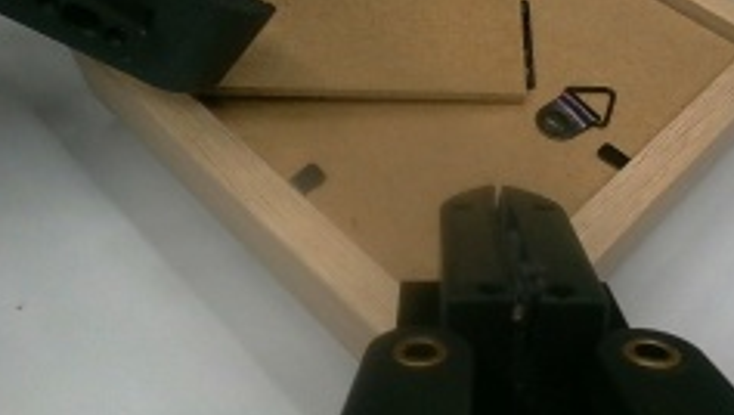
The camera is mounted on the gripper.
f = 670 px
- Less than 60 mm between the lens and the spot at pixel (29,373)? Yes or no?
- No.
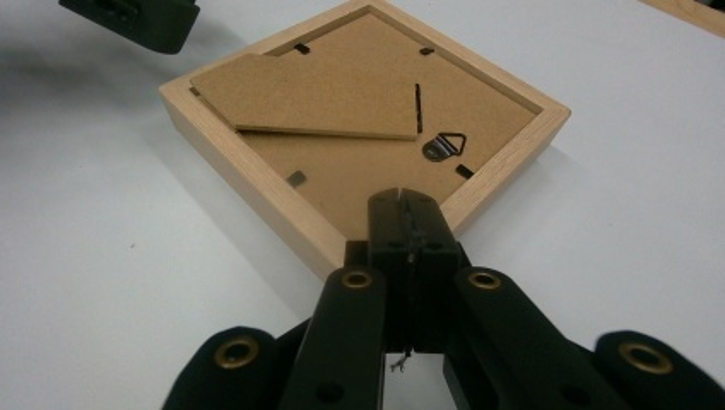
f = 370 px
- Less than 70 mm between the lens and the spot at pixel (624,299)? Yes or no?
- No.
